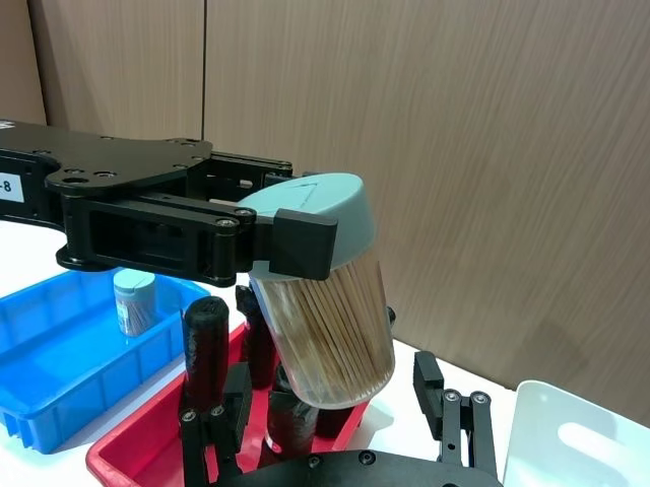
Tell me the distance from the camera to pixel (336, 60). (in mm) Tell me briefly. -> Looks like 519 millimetres.
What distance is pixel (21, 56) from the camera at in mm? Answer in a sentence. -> I'd estimate 744 millimetres.
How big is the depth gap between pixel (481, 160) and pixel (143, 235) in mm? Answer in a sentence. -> Pixel (481, 160) sits 353 millimetres further back.
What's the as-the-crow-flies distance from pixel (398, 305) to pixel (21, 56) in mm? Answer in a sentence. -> They're about 824 millimetres apart.
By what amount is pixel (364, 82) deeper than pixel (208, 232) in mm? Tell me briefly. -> Close to 393 millimetres.
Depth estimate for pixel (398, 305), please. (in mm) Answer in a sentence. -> I'd estimate 606 millimetres.
